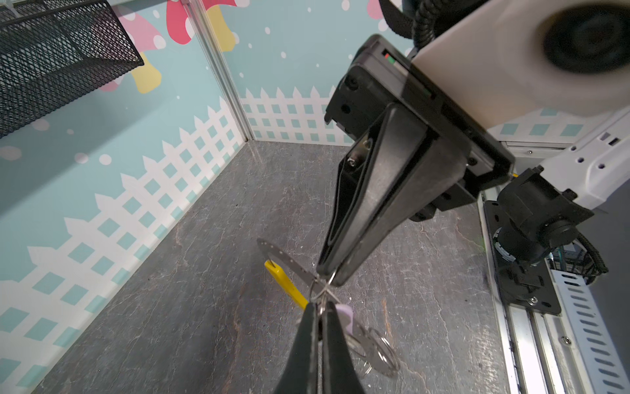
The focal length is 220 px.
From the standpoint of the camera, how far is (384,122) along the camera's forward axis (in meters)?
0.10

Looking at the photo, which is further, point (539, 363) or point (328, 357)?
point (539, 363)

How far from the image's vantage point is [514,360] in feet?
0.99

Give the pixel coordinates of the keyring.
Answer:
[283,255]

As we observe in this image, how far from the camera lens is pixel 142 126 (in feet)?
1.72

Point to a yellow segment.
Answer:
(286, 285)

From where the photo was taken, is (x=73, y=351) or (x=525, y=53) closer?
(x=525, y=53)

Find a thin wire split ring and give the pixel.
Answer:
(324, 289)

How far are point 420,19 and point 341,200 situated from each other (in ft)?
0.32

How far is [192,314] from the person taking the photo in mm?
413

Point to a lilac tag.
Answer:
[344, 315]

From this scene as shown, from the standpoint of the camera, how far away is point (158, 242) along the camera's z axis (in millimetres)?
591

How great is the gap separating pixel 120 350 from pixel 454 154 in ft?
1.91

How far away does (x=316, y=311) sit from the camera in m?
0.09

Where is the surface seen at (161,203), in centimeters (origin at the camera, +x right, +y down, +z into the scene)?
(-42.1, 3.2, 58.6)

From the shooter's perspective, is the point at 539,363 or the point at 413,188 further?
the point at 539,363

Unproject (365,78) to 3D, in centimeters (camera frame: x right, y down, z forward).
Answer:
(2.2, -4.9, 10.4)

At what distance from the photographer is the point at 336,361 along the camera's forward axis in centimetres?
6.4

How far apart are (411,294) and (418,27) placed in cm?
37.2

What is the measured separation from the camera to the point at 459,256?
0.40m

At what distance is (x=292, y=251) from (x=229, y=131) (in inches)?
20.14
